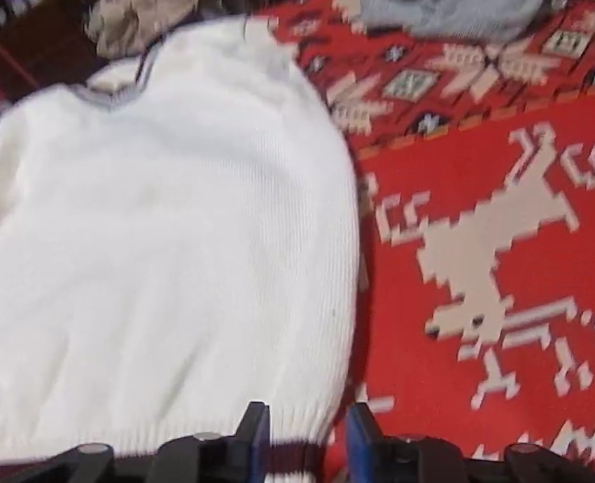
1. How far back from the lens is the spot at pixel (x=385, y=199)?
~29.9 cm.
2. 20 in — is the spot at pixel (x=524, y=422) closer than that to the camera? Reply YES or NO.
YES.
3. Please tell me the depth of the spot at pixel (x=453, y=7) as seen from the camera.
~39.1 cm.
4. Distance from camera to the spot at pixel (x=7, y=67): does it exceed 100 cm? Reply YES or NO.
YES.
